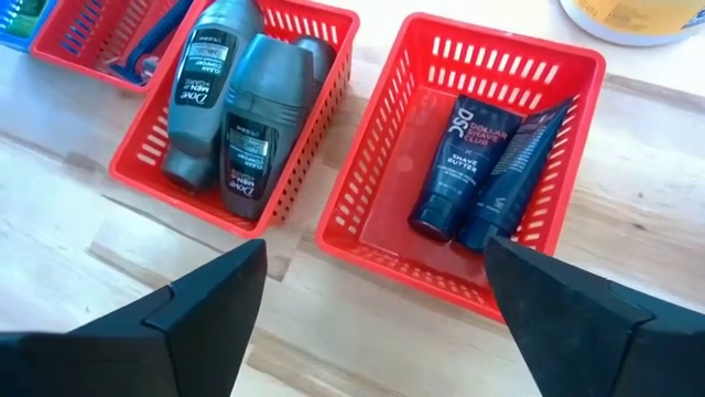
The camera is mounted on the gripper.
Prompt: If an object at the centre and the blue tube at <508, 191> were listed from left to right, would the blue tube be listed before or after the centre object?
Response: After

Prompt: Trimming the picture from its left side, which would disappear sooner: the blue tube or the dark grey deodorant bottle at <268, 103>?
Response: The dark grey deodorant bottle

